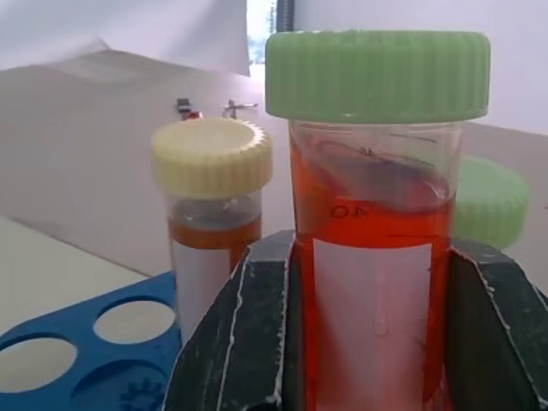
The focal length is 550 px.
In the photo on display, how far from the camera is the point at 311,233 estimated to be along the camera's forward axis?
0.08 meters

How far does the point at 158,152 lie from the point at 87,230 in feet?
0.74

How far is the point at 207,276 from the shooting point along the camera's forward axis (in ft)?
0.50

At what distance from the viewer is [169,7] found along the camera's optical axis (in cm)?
96.5

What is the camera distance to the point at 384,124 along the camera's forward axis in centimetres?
7.1

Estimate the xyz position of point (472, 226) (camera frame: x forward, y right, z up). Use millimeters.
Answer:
(124, 46, -5)

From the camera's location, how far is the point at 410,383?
8.4 centimetres

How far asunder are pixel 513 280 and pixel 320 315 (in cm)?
2.8

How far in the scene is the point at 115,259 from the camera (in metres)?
0.32

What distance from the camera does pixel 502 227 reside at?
0.411 ft

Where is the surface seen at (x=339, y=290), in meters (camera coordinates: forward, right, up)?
(0.081, 0.010, -0.012)

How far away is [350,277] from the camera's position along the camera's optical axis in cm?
8.0

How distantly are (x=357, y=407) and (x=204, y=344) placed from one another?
3.2 centimetres

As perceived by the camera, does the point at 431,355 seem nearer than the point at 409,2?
Yes

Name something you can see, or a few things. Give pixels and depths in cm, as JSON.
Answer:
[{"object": "green cap", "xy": [378, 78], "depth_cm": 6.9}]

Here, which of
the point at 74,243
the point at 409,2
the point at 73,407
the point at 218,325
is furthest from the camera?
the point at 409,2

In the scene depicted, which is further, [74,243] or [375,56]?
[74,243]
